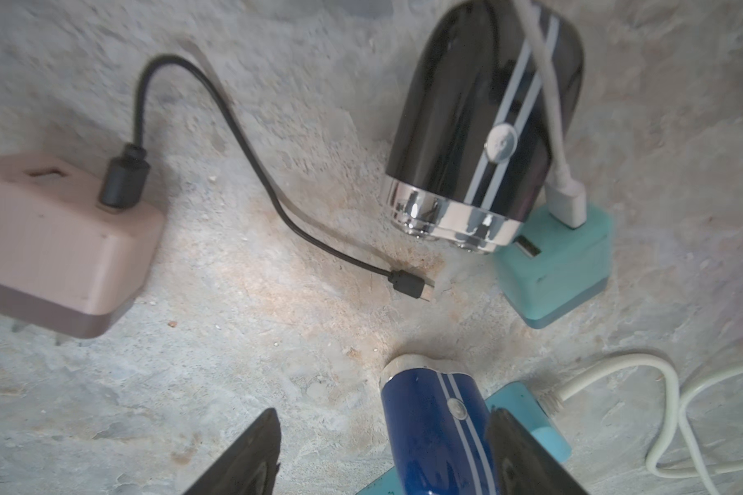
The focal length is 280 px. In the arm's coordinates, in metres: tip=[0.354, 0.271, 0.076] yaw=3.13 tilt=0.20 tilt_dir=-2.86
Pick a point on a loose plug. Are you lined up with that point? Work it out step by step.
Loose plug: pixel (412, 287)
Where the gripper would land: (364, 319)
Gap right in the picture ≈ 0.022 m
Gap up in the picture ≈ 0.020 m
Picture right, in the arm's axes = (cos(yaw), sin(yaw)) = (cos(3.13), sin(3.13)) = (-1.000, 0.012)
Picture up, in the arm's axes = (-sin(yaw), cos(yaw)) = (-0.012, -1.000)
Move = gap right × picture right + gap up × picture up = 0.022 × (-1.000, 0.012) + 0.020 × (-0.012, -1.000) = (-0.022, -0.020) m
Goal = tip + move = (0.354, 0.271) + (-0.022, -0.020) = (0.332, 0.251) m
Length of the move = √((-0.022)² + (-0.020)²) = 0.030 m
Lined up (within 0.02 m)? 0.030 ≥ 0.02, so no
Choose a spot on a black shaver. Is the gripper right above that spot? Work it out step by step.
Black shaver: pixel (483, 120)
Where the gripper would land: (364, 319)
Gap right in the picture ≈ 0.033 m
Gap up in the picture ≈ 0.087 m
Picture right, in the arm's axes = (cos(yaw), sin(yaw)) = (cos(3.13), sin(3.13)) = (-1.000, 0.012)
Picture up, in the arm's axes = (-sin(yaw), cos(yaw)) = (-0.012, -1.000)
Move = gap right × picture right + gap up × picture up = 0.033 × (-1.000, 0.012) + 0.087 × (-0.012, -1.000) = (-0.034, -0.087) m
Goal = tip + move = (0.354, 0.271) + (-0.034, -0.087) = (0.320, 0.184) m
Length of the move = √((-0.034)² + (-0.087)²) = 0.093 m
Lined up (within 0.02 m)? 0.093 ≥ 0.02, so no
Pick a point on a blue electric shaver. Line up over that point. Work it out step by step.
Blue electric shaver: pixel (436, 432)
Where the gripper would land: (364, 319)
Gap right in the picture ≈ 0.025 m
Gap up in the picture ≈ -0.030 m
Picture right, in the arm's axes = (cos(yaw), sin(yaw)) = (cos(3.13), sin(3.13)) = (-1.000, 0.012)
Picture up, in the arm's axes = (-sin(yaw), cos(yaw)) = (-0.012, -1.000)
Move = gap right × picture right + gap up × picture up = 0.025 × (-1.000, 0.012) + (-0.030) × (-0.012, -1.000) = (-0.025, 0.030) m
Goal = tip + move = (0.354, 0.271) + (-0.025, 0.030) = (0.329, 0.301) m
Length of the move = √((-0.025)² + 0.030²) = 0.039 m
Lined up before the move (within 0.02 m)? 0.039 ≥ 0.02, so no
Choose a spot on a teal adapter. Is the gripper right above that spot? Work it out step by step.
Teal adapter: pixel (552, 266)
Where the gripper would land: (364, 319)
Gap right in the picture ≈ 0.069 m
Gap up in the picture ≈ 0.041 m
Picture right, in the arm's axes = (cos(yaw), sin(yaw)) = (cos(3.13), sin(3.13)) = (-1.000, 0.012)
Picture up, in the arm's axes = (-sin(yaw), cos(yaw)) = (-0.012, -1.000)
Move = gap right × picture right + gap up × picture up = 0.069 × (-1.000, 0.012) + 0.041 × (-0.012, -1.000) = (-0.069, -0.040) m
Goal = tip + move = (0.354, 0.271) + (-0.069, -0.040) = (0.285, 0.231) m
Length of the move = √((-0.069)² + (-0.040)²) = 0.080 m
Lined up (within 0.02 m)? 0.080 ≥ 0.02, so no
